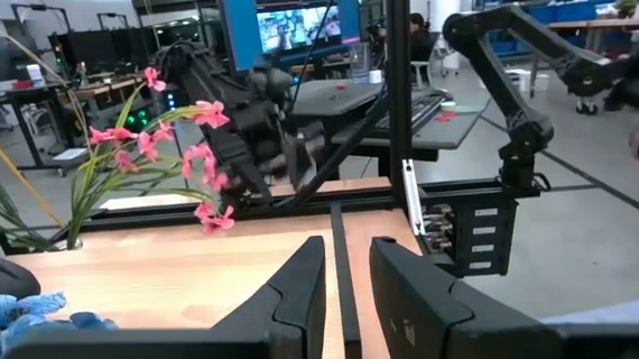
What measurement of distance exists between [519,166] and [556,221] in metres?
1.794

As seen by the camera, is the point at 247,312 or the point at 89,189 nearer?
the point at 247,312

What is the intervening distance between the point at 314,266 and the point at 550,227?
2456 millimetres

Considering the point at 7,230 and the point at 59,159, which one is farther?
the point at 59,159

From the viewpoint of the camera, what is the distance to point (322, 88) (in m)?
1.424

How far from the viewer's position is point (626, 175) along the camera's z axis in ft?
8.638

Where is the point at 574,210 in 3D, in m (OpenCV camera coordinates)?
(1.591, 0.193, 2.283)

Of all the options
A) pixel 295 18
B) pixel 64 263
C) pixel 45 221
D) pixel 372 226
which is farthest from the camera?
pixel 45 221

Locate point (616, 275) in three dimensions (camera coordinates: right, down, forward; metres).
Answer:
(1.384, 0.448, 1.707)

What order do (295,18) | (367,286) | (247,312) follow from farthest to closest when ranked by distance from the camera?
1. (295,18)
2. (367,286)
3. (247,312)

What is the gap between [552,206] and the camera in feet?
7.672

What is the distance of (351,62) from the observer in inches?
59.05

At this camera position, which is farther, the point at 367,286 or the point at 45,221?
the point at 45,221

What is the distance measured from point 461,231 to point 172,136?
0.605 metres

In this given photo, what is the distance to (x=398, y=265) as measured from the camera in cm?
8.3

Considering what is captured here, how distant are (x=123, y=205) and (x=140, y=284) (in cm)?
62.0

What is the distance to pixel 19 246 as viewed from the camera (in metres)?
0.438

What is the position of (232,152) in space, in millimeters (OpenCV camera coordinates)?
(-128, -40, 531)

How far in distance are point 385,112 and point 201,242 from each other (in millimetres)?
434

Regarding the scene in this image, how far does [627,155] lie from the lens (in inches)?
117.01

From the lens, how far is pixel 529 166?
28.73 inches

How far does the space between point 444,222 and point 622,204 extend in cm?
222.0

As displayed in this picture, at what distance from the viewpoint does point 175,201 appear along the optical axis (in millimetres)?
896
